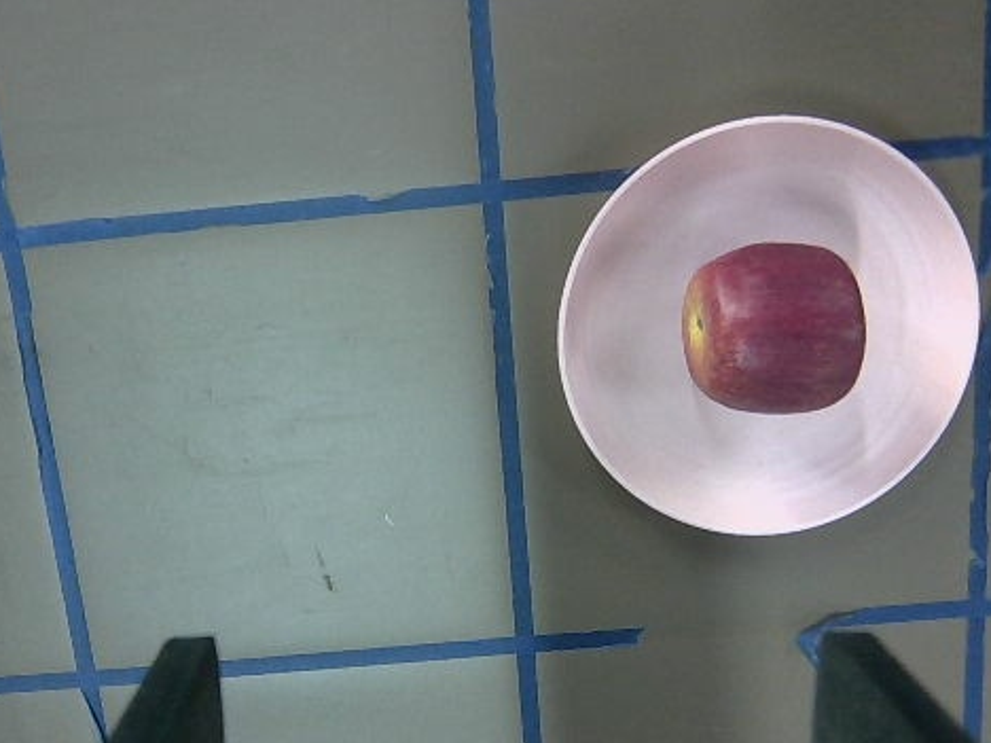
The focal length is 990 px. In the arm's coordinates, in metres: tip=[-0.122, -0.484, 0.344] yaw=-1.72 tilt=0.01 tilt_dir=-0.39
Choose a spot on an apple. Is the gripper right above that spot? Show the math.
Apple: at (773, 314)
Spot straight below the gripper: (482, 361)
Offset right in the image ≈ 0.120 m
Offset up in the image ≈ 0.028 m
Image right, in the arm's axes = (cos(yaw), sin(yaw)) = (cos(-1.72), sin(-1.72)) = (-0.149, -0.989)
Image up, in the arm's axes = (-sin(yaw), cos(yaw)) = (0.989, -0.149)
Move = offset right · image right + offset up · image up = 0.120 · (-0.149, -0.989) + 0.028 · (0.989, -0.149) = (0.010, -0.123) m
Goal = tip + move = (-0.122, -0.484) + (0.010, -0.123) = (-0.112, -0.607) m
Length of the move = √(0.010² + (-0.123)²) = 0.123 m
Lined up (within 0.02 m)? 0.123 ≥ 0.02, so no
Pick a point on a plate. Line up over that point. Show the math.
Plate: at (754, 178)
Spot straight below the gripper: (482, 361)
Offset right in the image ≈ 0.129 m
Offset up in the image ≈ 0.086 m
Image right, in the arm's axes = (cos(yaw), sin(yaw)) = (cos(-1.72), sin(-1.72)) = (-0.149, -0.989)
Image up, in the arm's axes = (-sin(yaw), cos(yaw)) = (0.989, -0.149)
Move = offset right · image right + offset up · image up = 0.129 · (-0.149, -0.989) + 0.086 · (0.989, -0.149) = (0.066, -0.140) m
Goal = tip + move = (-0.122, -0.484) + (0.066, -0.140) = (-0.056, -0.624) m
Length of the move = √(0.066² + (-0.140)²) = 0.155 m
Lined up before moving (within 0.02 m)? 0.155 ≥ 0.02, so no
